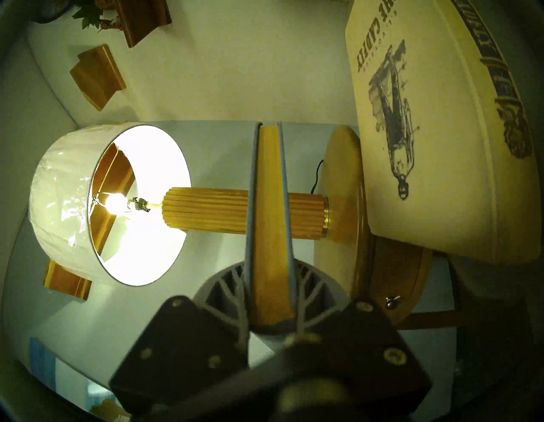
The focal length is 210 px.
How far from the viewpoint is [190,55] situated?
3.118 feet

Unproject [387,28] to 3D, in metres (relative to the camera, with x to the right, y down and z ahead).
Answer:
(0.077, -0.116, 0.109)

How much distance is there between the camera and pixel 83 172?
36.9 cm

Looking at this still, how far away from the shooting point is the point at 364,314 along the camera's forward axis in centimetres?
7.2

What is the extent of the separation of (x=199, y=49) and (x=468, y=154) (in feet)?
3.989

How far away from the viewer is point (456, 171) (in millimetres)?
77

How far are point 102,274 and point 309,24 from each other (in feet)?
3.748

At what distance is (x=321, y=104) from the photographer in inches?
44.52

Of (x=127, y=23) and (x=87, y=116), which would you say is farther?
(x=87, y=116)

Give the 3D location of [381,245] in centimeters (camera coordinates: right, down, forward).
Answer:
(16.5, 5.6, 29.0)

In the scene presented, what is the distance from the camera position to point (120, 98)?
1.199 metres

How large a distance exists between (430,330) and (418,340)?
2.56 inches

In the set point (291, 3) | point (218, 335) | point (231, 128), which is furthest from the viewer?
point (231, 128)

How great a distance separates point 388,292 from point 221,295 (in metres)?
0.303

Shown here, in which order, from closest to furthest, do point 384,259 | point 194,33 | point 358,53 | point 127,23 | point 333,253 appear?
point 358,53 → point 384,259 → point 333,253 → point 127,23 → point 194,33

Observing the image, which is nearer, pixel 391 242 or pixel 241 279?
pixel 241 279

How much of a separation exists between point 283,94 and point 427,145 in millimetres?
1172

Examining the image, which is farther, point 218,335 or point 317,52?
point 317,52

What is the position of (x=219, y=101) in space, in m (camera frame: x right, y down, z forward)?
(-0.294, -0.627, 1.190)

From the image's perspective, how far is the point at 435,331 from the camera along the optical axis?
658 mm

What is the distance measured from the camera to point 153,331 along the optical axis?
6.2 cm

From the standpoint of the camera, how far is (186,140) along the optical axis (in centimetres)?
124.4

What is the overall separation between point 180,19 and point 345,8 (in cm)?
72.7
